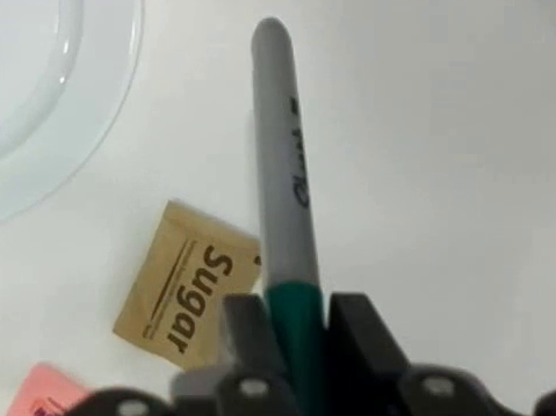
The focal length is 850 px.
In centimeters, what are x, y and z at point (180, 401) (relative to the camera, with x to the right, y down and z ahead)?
(-1.5, 3.0, 13.2)

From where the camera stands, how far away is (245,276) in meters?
0.362

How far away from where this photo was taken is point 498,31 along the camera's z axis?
365 millimetres

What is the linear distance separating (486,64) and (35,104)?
0.186 m

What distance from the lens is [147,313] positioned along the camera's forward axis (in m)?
0.359

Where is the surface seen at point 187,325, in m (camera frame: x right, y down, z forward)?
(-0.039, 0.050, 0.361)

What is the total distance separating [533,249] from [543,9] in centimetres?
9.6

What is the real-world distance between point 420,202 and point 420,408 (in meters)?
0.248

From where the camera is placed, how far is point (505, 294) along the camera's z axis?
37.3cm

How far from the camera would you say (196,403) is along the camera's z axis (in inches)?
5.14

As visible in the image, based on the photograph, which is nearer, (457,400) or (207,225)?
(457,400)

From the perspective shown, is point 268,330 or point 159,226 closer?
point 268,330

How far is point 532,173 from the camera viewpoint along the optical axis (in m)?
0.370

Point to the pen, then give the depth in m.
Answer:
(287,185), 0.191 m

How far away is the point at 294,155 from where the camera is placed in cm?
20.0

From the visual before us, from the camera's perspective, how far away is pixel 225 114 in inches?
14.21
